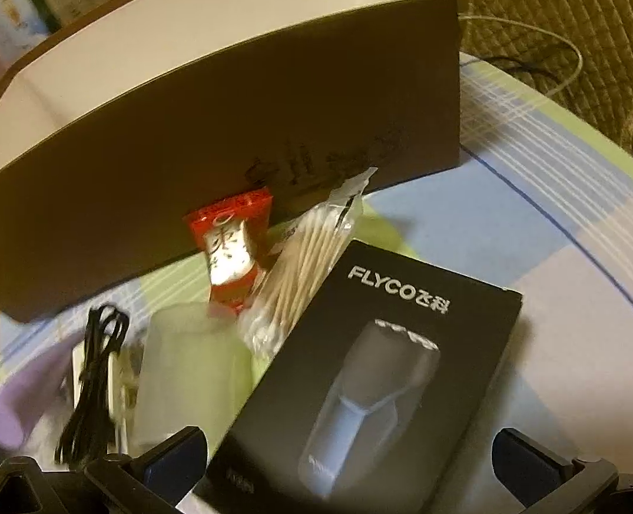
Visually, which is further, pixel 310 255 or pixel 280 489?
pixel 310 255

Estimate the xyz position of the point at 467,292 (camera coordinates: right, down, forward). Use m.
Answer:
(0.058, 0.013, 0.161)

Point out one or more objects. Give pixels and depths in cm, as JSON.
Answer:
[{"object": "frosted plastic cup", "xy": [191, 366], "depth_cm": 20.3}, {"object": "red snack packet", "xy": [229, 245], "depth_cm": 22.7}, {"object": "black FLYCO shaver box", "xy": [374, 390], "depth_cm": 14.8}]

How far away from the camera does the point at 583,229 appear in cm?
21.2

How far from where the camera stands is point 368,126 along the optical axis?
0.732 ft

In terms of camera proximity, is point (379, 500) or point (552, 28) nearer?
point (379, 500)

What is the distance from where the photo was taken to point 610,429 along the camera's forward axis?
0.15 meters

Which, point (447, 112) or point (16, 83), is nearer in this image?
point (447, 112)

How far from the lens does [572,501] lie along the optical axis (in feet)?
0.20

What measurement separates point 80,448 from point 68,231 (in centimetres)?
12.4

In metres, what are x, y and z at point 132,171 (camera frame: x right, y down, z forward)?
(-0.094, -0.046, 0.210)

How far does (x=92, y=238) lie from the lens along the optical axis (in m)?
0.24

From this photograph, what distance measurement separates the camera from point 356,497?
12.9cm

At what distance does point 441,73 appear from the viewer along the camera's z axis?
201 millimetres

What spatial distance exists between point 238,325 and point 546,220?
0.569 ft

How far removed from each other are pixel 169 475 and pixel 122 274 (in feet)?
0.66

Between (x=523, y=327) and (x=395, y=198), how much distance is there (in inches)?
4.20

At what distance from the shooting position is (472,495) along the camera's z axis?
0.15 metres
